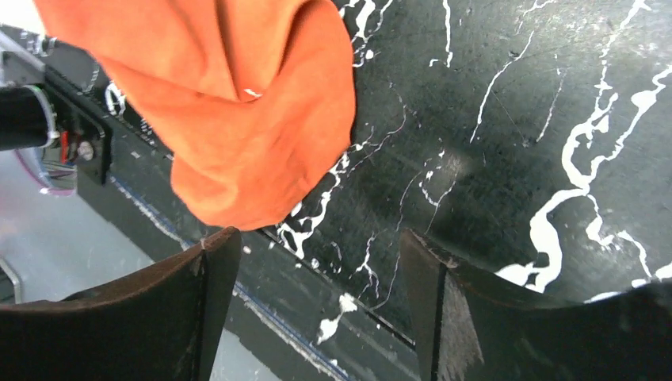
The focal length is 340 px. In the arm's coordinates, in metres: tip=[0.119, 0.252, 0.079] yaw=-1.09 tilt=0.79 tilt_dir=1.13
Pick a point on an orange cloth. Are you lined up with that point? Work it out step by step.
Orange cloth: at (192, 55)
Going straight down, the gripper lands at: (382, 196)
Offset right in the picture ≈ -0.096 m
Offset up in the picture ≈ 0.080 m
Picture right, in the arm's axes = (cos(yaw), sin(yaw)) = (cos(-1.09), sin(-1.09)) = (0.462, -0.887)
Picture up, in the arm's axes = (-sin(yaw), cos(yaw)) = (0.887, 0.462)
Move = offset right × picture right + offset up × picture up = -0.096 × (0.462, -0.887) + 0.080 × (0.887, 0.462) = (0.027, 0.122) m
New position = tip + move = (0.119, 0.252) + (0.027, 0.122) = (0.146, 0.374) m
Distance to move = √(0.027² + 0.122²) = 0.125 m
Lined up (within 0.02 m)? 0.125 ≥ 0.02, so no
